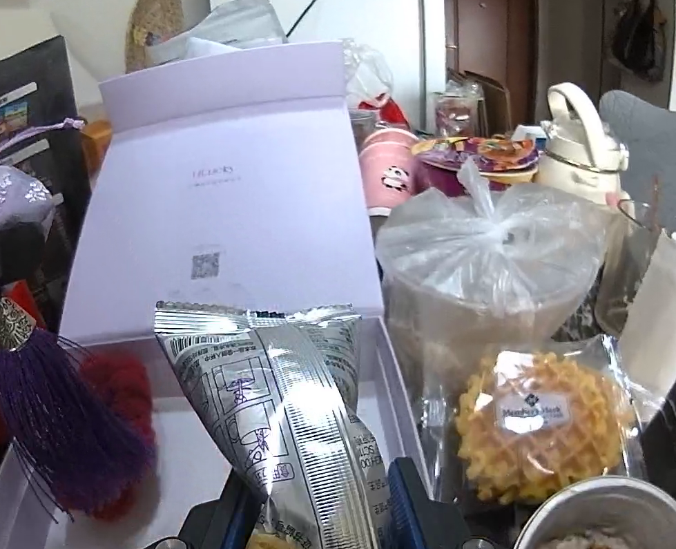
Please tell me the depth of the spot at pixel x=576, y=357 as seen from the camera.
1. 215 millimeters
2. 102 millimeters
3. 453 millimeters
1.
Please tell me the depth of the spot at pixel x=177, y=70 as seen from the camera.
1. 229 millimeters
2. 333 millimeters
2.
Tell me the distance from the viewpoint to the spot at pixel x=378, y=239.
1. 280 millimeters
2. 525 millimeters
1.
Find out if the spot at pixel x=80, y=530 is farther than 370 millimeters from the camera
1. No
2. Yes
1.
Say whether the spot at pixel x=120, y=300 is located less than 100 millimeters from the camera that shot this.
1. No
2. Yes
1.
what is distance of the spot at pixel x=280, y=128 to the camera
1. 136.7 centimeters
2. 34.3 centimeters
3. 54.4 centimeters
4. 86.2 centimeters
2.
